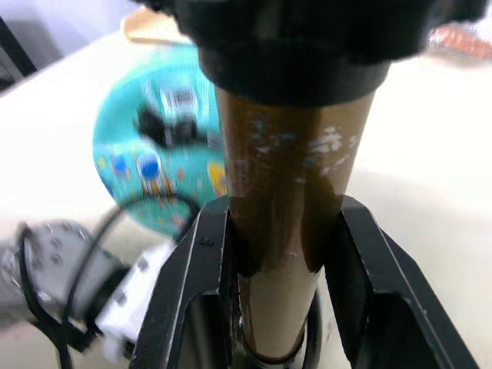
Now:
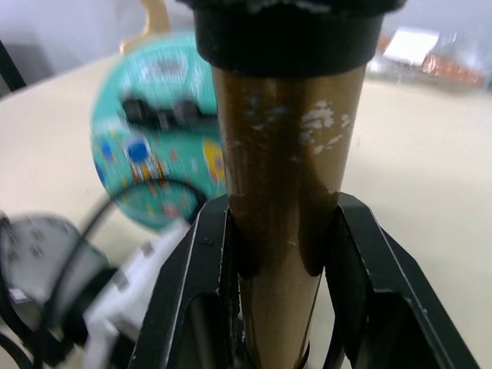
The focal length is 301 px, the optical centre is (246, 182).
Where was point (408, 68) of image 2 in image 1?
hidden
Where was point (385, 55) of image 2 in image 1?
hidden
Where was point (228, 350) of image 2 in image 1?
on the gripper
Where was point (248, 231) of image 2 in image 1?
on the gripper
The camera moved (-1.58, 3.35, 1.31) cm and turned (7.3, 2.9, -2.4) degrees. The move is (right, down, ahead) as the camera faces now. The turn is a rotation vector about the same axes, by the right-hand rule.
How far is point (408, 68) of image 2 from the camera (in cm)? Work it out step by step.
Same point in image 1: hidden, so can't triangulate
Estimated depth ≈ 47.2 cm
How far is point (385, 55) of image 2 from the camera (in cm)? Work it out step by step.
Same point in image 1: hidden, so can't triangulate
Estimated depth ≈ 48.6 cm
